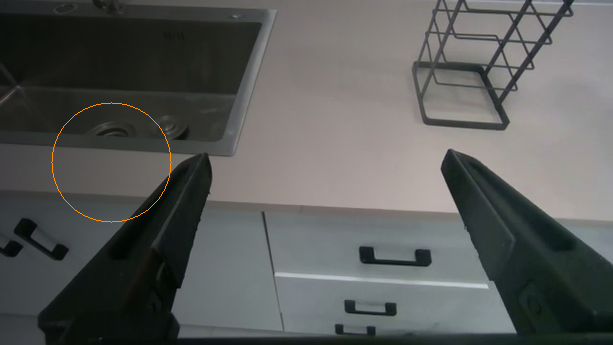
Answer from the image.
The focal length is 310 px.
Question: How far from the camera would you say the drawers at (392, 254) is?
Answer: Approximately 47.3 centimeters.

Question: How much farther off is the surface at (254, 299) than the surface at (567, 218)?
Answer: Approximately 31.4 centimeters.

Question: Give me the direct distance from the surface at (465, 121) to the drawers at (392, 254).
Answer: Approximately 22.1 centimeters.

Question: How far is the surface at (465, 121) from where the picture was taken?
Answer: Approximately 44.6 centimeters.

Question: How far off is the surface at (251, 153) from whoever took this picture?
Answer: Approximately 40.6 centimeters.

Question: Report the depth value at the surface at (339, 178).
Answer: Approximately 38.3 centimeters.

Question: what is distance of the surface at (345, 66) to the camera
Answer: Approximately 55.0 centimeters.

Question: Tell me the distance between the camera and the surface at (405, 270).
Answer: Approximately 51.9 centimeters.

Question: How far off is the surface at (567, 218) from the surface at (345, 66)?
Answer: Approximately 38.8 centimeters.

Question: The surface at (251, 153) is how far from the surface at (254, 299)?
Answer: Approximately 40.1 centimeters.

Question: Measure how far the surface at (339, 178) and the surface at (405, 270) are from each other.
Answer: Approximately 23.9 centimeters.

